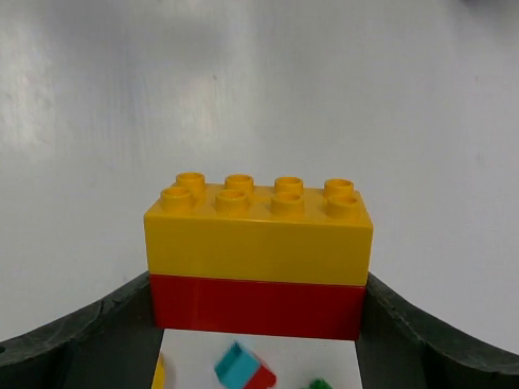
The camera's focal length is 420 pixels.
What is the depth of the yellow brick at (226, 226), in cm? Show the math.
Physical size ≈ 6.4 cm
Edge pixels: (144, 223), (372, 233)
Apparent size = √((372 − 144)² + (233 − 223)²) = 228 px
Distance = focal length × physical size ÷ apparent size = 420 × 6.4 ÷ 228 = 11.8 cm
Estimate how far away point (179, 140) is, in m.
0.347
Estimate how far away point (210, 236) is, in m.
0.117
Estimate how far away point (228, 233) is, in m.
0.116
